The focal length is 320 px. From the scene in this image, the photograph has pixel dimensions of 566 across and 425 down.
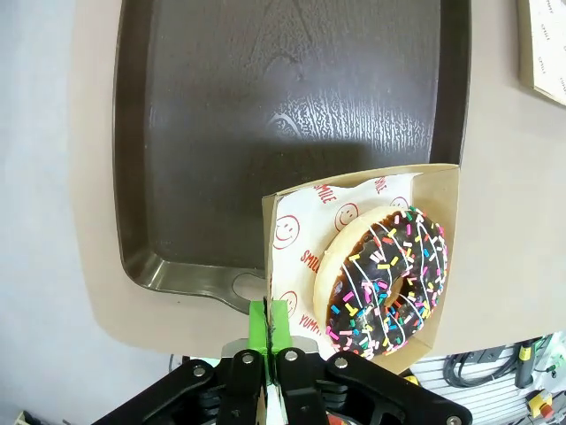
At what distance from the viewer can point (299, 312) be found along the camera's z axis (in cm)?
16.2

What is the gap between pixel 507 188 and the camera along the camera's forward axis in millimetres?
278

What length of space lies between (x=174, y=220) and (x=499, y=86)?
13.37 inches

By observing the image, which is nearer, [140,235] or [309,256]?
[309,256]

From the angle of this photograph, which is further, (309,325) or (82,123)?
(82,123)

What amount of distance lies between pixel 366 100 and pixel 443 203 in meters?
0.112

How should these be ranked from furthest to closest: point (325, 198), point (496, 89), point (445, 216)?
point (496, 89) → point (445, 216) → point (325, 198)

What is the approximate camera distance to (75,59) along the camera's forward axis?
22.7 cm

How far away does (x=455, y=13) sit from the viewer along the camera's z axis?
21.0cm

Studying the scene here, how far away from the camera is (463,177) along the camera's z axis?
0.273m

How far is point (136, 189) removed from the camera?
0.849 feet

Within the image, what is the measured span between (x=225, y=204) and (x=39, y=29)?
0.277m

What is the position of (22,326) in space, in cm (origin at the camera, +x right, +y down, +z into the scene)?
(-125.9, 53.0, 116.4)

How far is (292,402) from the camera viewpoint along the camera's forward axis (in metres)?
0.083

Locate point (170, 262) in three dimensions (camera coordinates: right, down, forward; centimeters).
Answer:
(-10.1, 4.1, 29.0)

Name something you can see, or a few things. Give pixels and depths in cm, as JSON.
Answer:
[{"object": "glossy dark tray", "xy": [291, 116], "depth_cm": 24.9}, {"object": "sprinkle-covered purple donut", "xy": [384, 283], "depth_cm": 16.2}, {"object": "square cardboard box", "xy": [441, 181], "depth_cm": 18.0}]

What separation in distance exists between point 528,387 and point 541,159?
0.653 meters

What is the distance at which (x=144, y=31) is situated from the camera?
21.9 centimetres
